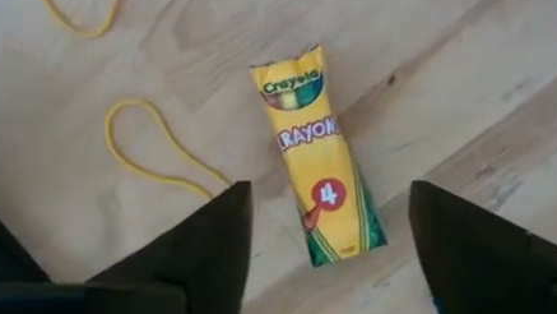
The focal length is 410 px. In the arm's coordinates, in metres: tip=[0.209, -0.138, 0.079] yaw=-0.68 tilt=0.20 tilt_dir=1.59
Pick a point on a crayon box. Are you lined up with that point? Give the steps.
Crayon box: pixel (315, 156)
Going straight down, the gripper lands at: (336, 136)
Gap right in the image ~ -0.009 m
Gap up in the image ~ -0.009 m
Image right, in the arm's axes = (cos(yaw), sin(yaw)) = (cos(-0.68), sin(-0.68)) = (0.778, -0.629)
Image up, in the arm's axes = (-sin(yaw), cos(yaw)) = (0.629, 0.778)
Move = gap right * image right + gap up * image up = -0.009 * (0.778, -0.629) + (-0.009) * (0.629, 0.778) = (-0.013, -0.001) m
Goal = tip + move = (0.209, -0.138) + (-0.013, -0.001) = (0.196, -0.139) m
Distance to move = sqrt((-0.013)**2 + (-0.001)**2) = 0.013 m
Lined up (within 0.02 m)? 0.013 < 0.02, so yes
